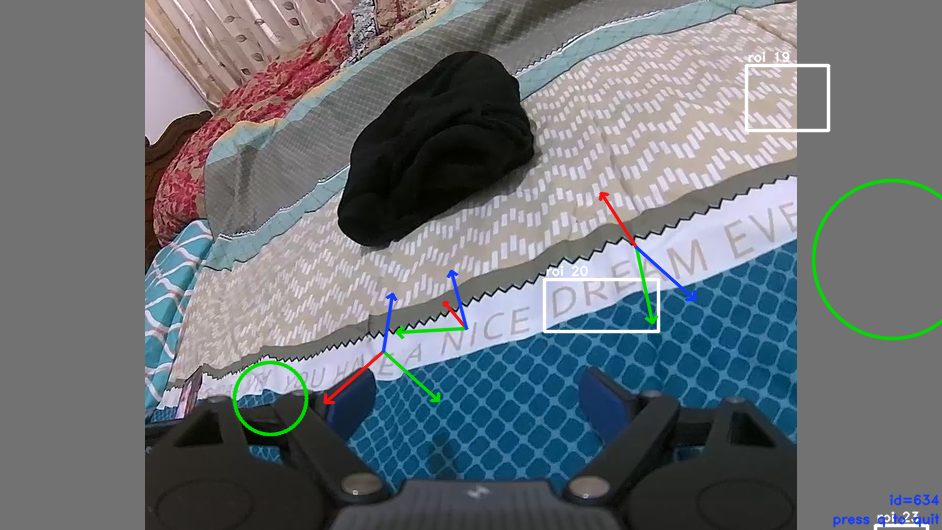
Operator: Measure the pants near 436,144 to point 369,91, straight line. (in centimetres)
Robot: 25.3
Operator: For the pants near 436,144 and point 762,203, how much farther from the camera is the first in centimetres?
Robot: 10.0
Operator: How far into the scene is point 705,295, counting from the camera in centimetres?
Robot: 16.1
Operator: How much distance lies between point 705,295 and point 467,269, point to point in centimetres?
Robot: 14.2
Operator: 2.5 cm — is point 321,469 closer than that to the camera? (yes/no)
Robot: no
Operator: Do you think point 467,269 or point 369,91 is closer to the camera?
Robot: point 467,269
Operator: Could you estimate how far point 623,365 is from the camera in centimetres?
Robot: 15.7
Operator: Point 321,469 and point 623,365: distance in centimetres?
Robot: 13.5
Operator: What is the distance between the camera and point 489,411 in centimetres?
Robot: 17.3
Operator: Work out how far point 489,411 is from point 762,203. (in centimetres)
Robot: 18.4
